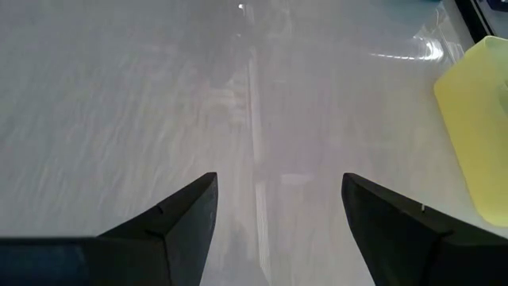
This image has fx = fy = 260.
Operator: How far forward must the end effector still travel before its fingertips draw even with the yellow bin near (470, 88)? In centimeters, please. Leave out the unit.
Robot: 17.0
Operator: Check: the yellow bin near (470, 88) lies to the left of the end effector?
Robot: nope
